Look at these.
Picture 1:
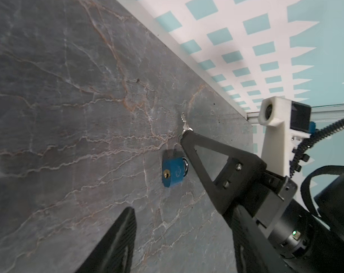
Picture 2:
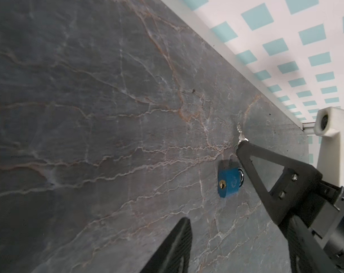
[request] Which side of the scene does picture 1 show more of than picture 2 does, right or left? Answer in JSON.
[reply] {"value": "right"}
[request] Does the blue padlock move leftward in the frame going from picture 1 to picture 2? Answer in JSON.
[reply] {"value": "no"}
